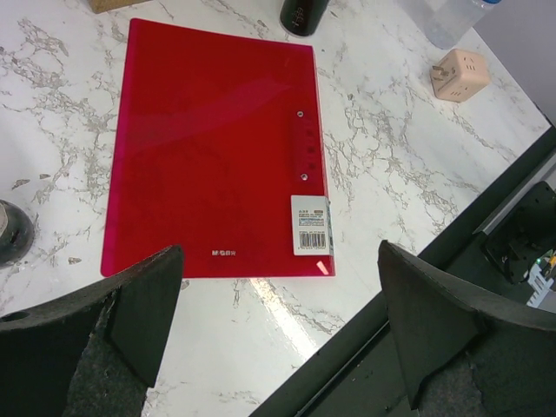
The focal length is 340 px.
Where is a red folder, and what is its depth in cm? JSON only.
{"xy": [219, 136], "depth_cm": 39.8}
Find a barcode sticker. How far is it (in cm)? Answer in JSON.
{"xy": [311, 228], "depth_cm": 39.0}
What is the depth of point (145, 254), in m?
0.336
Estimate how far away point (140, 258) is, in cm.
33.4
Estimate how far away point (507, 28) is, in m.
0.654
